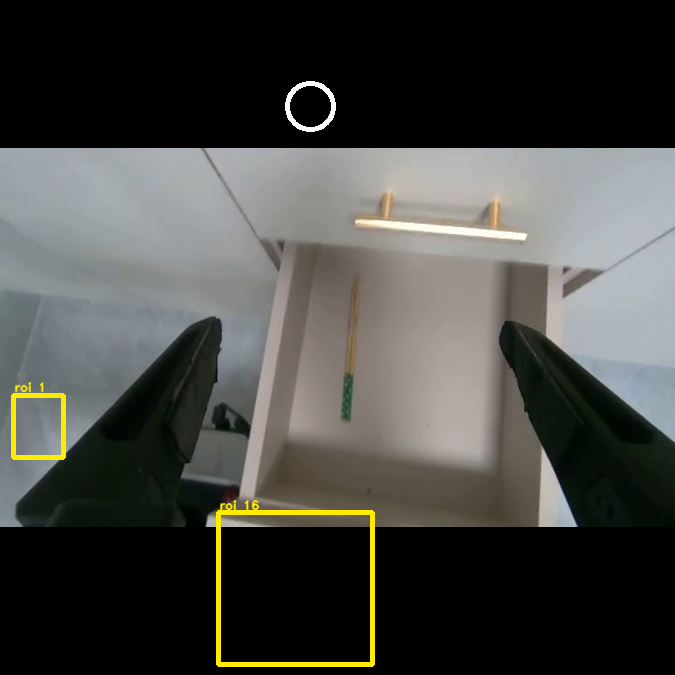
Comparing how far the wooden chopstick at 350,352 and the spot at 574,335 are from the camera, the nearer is the wooden chopstick at 350,352.
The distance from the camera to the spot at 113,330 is 106 cm.
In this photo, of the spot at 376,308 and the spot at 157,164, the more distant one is the spot at 376,308.
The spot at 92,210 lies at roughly 42 cm from the camera.
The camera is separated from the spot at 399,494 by 54 cm.
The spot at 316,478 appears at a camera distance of 56 cm.
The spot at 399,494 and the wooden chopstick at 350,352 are 23 cm apart.
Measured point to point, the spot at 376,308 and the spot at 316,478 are 29 cm apart.
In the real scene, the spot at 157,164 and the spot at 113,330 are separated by 90 cm, point to point.
